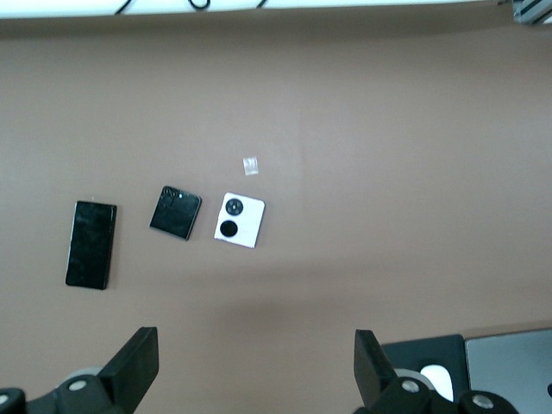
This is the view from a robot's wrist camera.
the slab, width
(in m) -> about 0.074 m
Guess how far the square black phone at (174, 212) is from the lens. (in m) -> about 0.598 m
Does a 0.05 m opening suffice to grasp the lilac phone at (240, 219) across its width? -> no
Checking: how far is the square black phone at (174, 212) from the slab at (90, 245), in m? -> about 0.166 m
